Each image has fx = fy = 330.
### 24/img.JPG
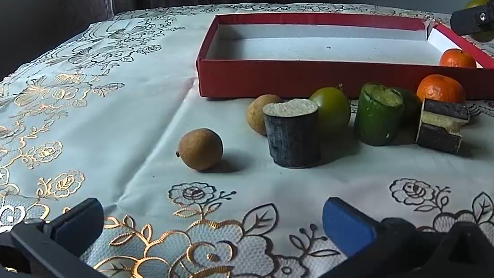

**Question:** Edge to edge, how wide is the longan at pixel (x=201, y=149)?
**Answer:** 26 mm.

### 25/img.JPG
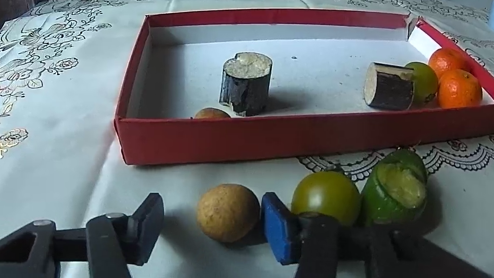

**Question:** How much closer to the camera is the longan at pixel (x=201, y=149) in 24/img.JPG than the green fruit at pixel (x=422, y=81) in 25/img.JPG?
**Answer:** 39 mm.

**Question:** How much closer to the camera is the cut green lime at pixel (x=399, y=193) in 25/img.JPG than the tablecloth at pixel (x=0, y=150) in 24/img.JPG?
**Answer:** 97 mm.

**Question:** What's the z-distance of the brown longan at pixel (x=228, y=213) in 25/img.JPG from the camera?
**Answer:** 142 mm.

